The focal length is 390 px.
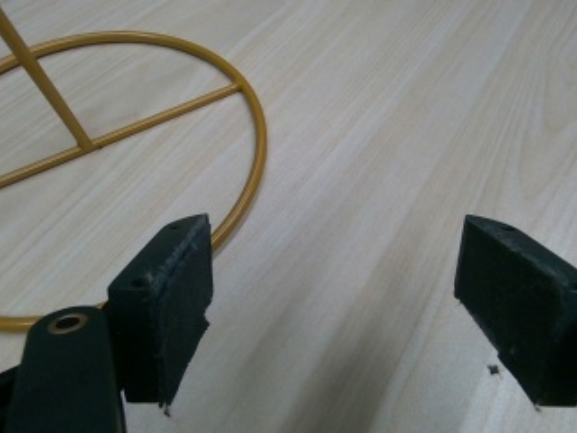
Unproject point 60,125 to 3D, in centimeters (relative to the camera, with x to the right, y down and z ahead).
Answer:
(-10.6, -4.2, 18.4)

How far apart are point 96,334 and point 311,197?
11.1 cm

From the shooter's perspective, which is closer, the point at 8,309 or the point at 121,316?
the point at 121,316

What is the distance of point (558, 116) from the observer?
7.18 inches

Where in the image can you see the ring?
[253,136]

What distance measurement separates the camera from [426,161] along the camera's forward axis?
0.559 feet

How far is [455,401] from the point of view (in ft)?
0.401

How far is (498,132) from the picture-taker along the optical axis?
0.178m

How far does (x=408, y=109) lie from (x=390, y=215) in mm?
61

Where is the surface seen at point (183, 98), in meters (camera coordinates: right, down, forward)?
(-0.051, -0.057, 0.191)

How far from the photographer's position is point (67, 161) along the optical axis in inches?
6.84

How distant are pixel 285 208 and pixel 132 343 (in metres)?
0.098

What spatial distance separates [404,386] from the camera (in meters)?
0.125

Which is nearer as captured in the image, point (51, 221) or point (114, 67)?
point (51, 221)

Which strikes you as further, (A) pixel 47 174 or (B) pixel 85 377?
(A) pixel 47 174

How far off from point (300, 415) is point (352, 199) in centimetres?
8.3

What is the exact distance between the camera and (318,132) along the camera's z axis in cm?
18.0

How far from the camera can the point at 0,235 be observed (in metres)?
0.156
